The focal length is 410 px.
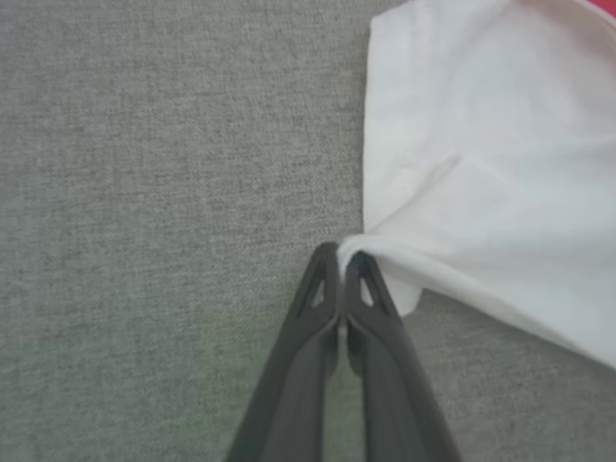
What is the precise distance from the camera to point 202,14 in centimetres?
12.4

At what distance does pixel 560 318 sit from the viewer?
11.2 centimetres

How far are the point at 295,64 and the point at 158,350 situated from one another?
0.090 metres

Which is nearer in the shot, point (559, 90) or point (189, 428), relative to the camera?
point (189, 428)

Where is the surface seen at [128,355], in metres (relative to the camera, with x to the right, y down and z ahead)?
(-0.044, 0.030, 0.101)

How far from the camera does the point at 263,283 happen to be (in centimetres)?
10.8

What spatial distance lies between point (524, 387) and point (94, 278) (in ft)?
0.383

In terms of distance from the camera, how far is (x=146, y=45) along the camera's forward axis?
0.393 feet

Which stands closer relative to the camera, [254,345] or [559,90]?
[254,345]

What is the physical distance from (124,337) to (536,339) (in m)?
0.110

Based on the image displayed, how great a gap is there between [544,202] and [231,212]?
0.090 metres

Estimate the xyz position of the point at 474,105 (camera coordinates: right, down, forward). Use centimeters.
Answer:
(5.1, -3.9, 12.2)

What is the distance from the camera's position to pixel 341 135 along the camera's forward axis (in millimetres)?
119

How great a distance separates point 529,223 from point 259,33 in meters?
0.098

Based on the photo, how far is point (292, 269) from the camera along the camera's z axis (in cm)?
10.9

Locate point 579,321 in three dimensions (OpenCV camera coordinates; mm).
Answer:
(78, 26, 112)

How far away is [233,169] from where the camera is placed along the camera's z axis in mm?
113

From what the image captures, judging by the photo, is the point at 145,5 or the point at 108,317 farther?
the point at 145,5

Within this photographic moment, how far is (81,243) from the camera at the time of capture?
10.5 centimetres

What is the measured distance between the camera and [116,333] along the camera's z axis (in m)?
0.102
